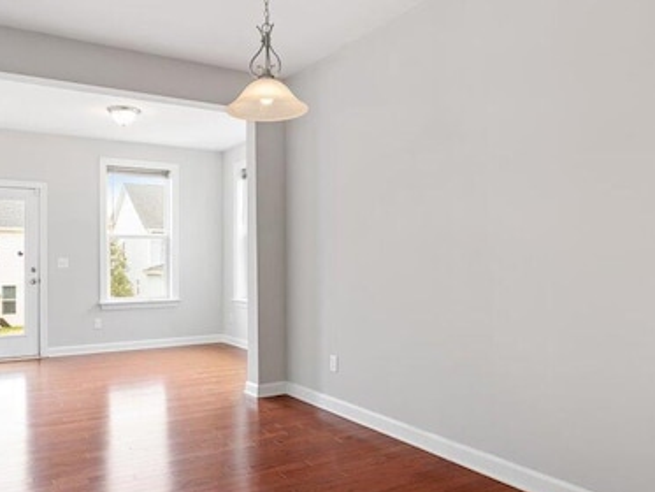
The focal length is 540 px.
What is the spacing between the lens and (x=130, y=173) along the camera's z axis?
723 cm

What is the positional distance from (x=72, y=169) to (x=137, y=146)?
92 cm

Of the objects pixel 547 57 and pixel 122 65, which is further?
pixel 122 65

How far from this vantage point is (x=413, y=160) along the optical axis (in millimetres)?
3672

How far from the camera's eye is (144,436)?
3586 mm

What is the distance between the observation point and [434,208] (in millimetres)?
3518

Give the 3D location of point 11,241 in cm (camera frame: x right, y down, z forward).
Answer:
(-385, -5, 628)

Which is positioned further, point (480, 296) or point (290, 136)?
point (290, 136)

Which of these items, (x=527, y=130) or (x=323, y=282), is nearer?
(x=527, y=130)

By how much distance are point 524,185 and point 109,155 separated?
18.5ft

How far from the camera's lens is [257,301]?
4.71m

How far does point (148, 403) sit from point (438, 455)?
7.90 feet

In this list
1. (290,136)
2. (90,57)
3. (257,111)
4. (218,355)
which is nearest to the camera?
(257,111)

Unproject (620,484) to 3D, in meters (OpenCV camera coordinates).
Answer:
(1.31, 1.08, 2.57)

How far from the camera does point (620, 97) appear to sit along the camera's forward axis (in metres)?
2.63

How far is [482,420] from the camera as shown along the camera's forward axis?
319cm

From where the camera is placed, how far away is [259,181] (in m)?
4.74

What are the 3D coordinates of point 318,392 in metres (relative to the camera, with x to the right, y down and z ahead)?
(-0.09, 1.22, 4.50)

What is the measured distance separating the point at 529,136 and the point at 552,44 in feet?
1.49

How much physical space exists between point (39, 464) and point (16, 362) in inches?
140

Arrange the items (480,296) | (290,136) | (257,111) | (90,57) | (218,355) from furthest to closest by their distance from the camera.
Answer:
(218,355), (290,136), (90,57), (480,296), (257,111)

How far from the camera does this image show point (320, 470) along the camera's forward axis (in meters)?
3.11

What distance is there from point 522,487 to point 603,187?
159 cm
